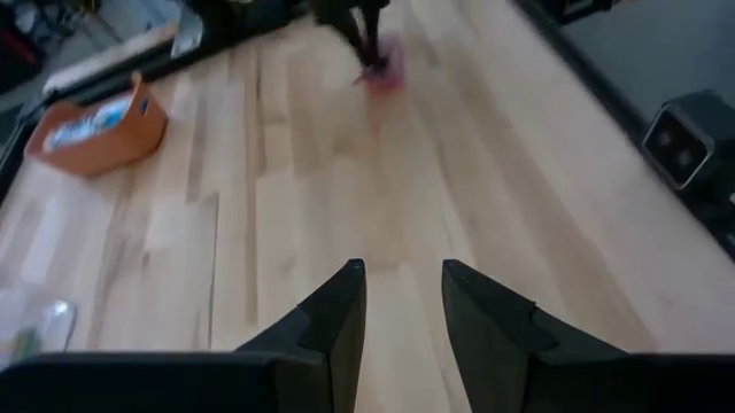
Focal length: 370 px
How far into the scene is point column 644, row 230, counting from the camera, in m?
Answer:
~0.243 metres
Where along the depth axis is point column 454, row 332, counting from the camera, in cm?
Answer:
~9.4 centimetres
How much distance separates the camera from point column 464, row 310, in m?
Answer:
~0.085 metres
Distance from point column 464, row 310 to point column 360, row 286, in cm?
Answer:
~2.5 centimetres
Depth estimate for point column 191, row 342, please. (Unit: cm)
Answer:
~30.8 centimetres
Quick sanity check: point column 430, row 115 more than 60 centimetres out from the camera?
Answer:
No
